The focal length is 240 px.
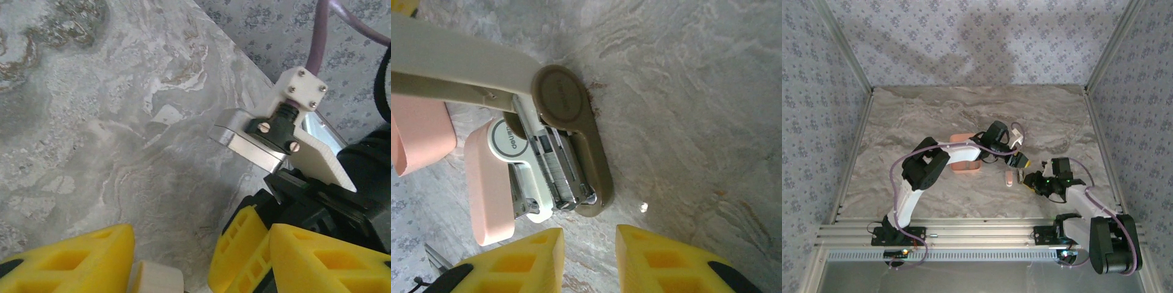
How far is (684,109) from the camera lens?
7.4 centimetres

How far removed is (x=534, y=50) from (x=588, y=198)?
0.251 ft

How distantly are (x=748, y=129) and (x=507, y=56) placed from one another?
0.078 m

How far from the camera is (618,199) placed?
0.104 m

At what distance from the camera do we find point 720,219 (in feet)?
0.247

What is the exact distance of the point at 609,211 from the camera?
11.0 cm

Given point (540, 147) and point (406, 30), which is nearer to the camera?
point (406, 30)

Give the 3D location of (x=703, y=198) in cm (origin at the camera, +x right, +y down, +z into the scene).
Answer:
(3.8, 1.7, 7.7)

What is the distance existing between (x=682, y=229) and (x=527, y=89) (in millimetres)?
75

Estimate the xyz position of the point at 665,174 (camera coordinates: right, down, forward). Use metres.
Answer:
(0.028, 0.010, 0.085)

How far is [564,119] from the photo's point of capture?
0.091 metres

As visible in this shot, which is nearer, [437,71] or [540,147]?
[437,71]

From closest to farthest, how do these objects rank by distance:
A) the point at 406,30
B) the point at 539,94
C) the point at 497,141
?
1. the point at 406,30
2. the point at 539,94
3. the point at 497,141

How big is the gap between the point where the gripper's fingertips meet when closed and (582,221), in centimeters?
3.4

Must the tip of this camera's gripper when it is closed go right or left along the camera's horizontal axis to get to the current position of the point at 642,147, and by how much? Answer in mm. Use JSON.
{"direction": "right", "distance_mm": 19}

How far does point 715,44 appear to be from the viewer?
6.4 centimetres

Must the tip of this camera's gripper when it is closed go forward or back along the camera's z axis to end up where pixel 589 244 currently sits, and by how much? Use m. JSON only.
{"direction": "forward", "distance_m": 0.034}

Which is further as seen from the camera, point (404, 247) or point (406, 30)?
point (404, 247)

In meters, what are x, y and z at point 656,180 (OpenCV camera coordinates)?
(0.026, 0.012, 0.088)

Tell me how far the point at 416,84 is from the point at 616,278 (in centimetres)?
11.9

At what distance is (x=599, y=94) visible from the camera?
3.80 inches

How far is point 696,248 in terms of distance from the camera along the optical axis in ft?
0.230

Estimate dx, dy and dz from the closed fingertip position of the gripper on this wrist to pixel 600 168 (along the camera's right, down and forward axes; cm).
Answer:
(0.4, -2.6, 0.7)

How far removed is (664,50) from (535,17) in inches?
2.70

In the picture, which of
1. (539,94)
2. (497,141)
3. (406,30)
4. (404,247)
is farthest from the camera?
(404,247)

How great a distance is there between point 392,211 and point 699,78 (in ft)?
2.799

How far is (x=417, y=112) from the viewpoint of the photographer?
212mm
